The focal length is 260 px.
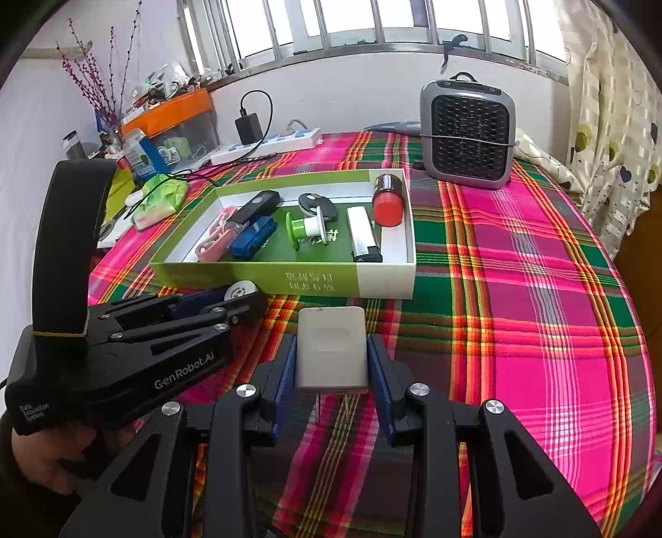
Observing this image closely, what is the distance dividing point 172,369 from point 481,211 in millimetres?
288

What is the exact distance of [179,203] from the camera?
36.3 cm

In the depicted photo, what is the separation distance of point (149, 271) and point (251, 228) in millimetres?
154

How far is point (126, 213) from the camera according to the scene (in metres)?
0.47

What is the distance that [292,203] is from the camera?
29.0 cm

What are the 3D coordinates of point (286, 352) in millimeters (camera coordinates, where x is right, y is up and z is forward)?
(-17, -30, 100)

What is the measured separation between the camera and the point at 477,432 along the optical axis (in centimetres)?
6.0

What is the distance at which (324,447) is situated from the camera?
11.5 centimetres

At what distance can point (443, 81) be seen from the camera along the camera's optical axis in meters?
0.20

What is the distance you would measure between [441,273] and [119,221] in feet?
2.17

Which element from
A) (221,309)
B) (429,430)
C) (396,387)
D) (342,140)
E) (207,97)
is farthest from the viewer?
(207,97)

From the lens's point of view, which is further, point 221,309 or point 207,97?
point 207,97

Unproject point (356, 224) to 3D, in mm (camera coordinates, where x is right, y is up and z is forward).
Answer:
(25, 48, 225)

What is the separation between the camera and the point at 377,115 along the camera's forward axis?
0.56 metres

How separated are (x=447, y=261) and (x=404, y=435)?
159mm

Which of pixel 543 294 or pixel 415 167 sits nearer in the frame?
pixel 543 294

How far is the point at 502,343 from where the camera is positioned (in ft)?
0.44
